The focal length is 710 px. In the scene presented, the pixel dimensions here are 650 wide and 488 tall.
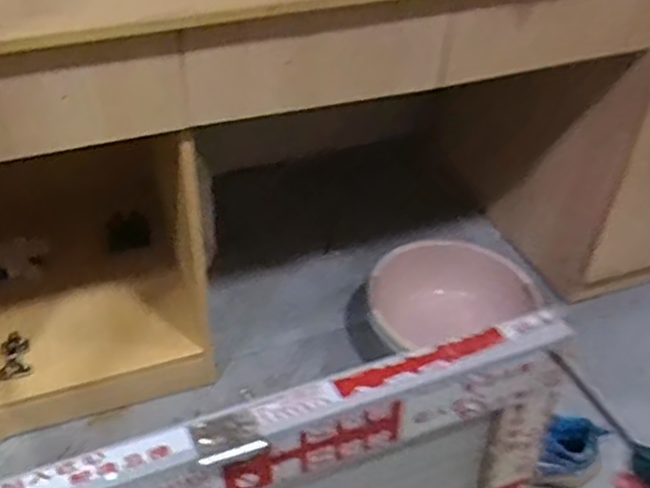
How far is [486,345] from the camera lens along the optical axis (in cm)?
55.7

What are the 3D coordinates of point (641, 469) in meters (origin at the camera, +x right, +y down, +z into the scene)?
(0.206, 0.148, 0.477)

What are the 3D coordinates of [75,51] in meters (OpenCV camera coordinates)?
(-0.302, -0.233, 0.840)

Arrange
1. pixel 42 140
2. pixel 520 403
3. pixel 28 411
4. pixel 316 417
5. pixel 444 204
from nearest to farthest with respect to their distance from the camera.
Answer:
1. pixel 316 417
2. pixel 520 403
3. pixel 42 140
4. pixel 28 411
5. pixel 444 204

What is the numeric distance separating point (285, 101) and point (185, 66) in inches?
5.69

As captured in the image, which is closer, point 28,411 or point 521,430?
point 521,430

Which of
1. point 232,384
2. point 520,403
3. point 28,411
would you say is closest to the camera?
point 520,403

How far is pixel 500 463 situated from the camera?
645 mm

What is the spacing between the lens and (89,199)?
1384 mm

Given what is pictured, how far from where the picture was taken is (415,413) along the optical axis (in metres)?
0.54

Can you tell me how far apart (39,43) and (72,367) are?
60.6 centimetres

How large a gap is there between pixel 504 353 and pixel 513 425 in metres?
0.10

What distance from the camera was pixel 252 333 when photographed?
53.89 inches

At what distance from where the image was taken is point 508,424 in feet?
2.01

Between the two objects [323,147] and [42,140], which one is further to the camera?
[323,147]

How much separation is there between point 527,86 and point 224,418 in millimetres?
995

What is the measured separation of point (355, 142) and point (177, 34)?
2.860 feet

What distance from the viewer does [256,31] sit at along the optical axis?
883 millimetres

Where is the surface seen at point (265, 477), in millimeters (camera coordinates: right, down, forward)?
(-44, 170, 516)

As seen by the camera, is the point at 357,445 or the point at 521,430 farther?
the point at 521,430

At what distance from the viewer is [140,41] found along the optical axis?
0.86 meters

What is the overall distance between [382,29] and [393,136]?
714 mm

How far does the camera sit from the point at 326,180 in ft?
6.01
